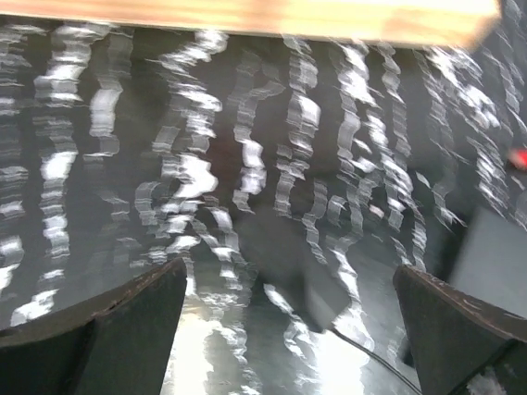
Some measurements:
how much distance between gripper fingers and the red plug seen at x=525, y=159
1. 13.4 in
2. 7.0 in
1. 13.4 in
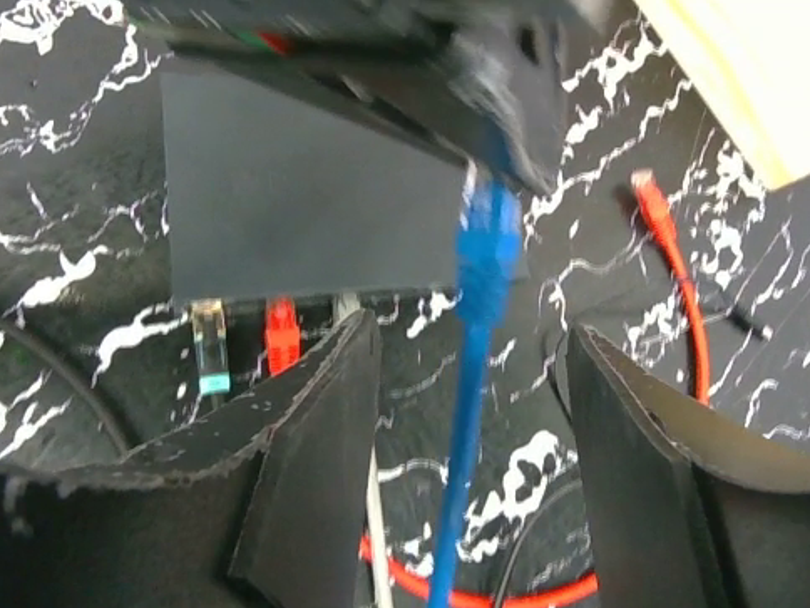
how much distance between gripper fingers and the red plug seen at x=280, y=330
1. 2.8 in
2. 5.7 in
2. 5.7 in
